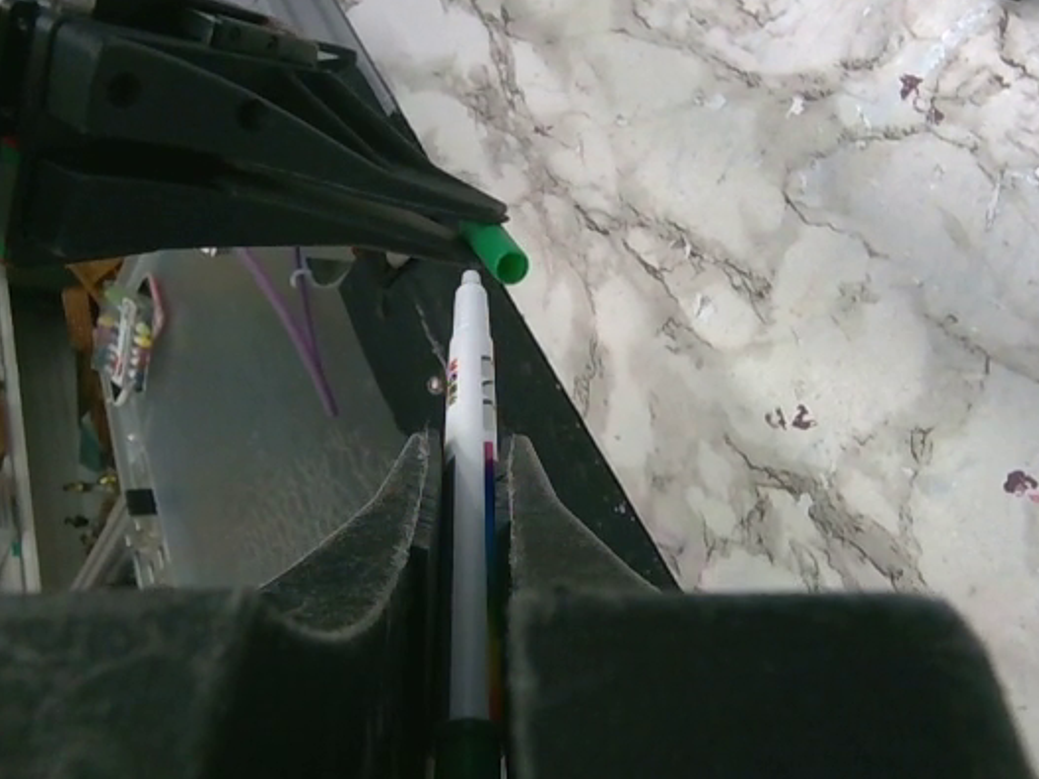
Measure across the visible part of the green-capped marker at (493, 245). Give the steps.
Actual size ≈ 2.3 cm
Edges: (474, 222), (521, 278)
Apparent size = √((521 − 474)² + (278 − 222)²) = 73 px
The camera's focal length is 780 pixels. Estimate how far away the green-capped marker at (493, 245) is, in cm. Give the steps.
Depth = focal length × actual size / apparent size = 780 × 2.3 / 73 = 24.6 cm
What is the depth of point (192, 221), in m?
0.197
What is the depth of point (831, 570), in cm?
30.0
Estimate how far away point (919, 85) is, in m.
0.292
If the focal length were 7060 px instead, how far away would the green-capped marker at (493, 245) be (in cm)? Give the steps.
Depth = focal length × actual size / apparent size = 7060 × 2.3 / 73 = 222.4 cm
